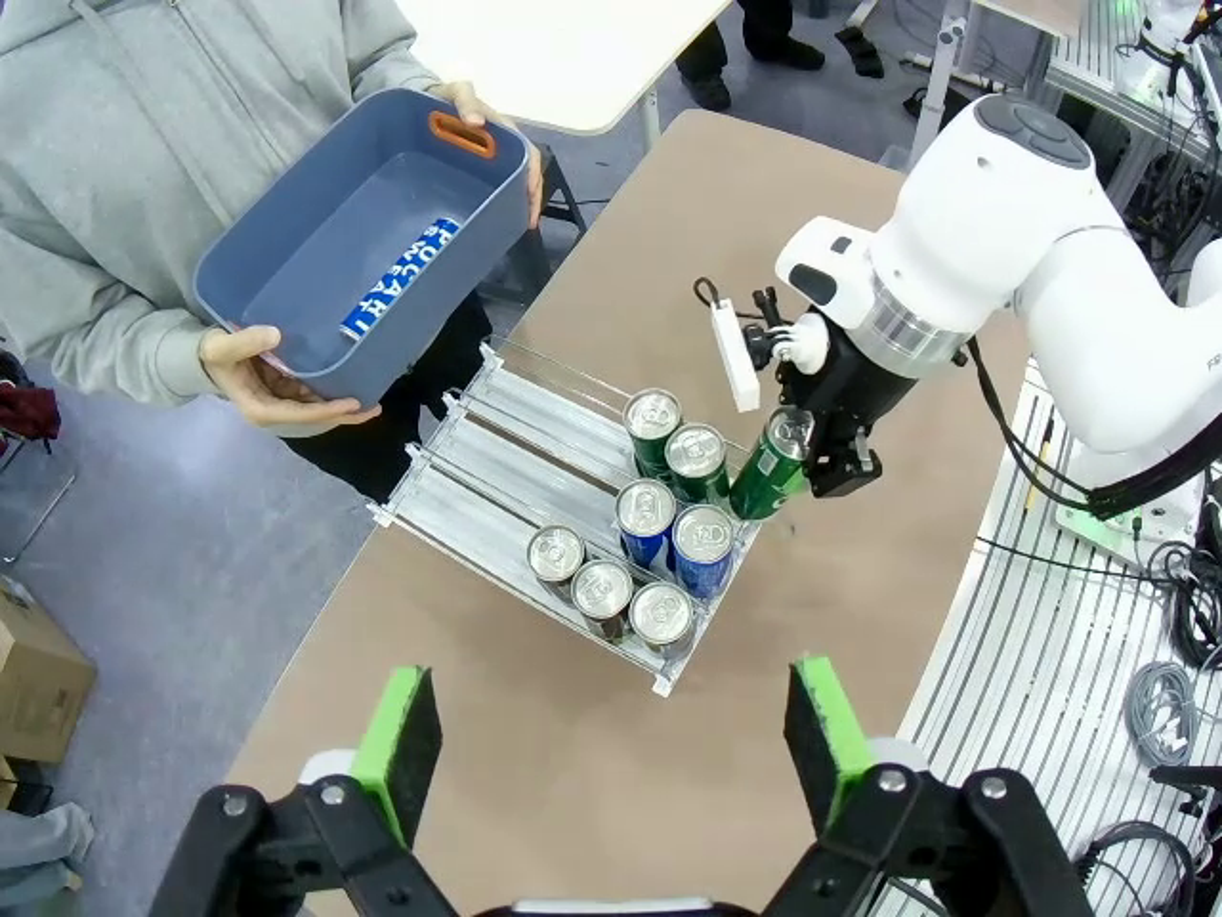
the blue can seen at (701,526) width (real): 4.7 cm
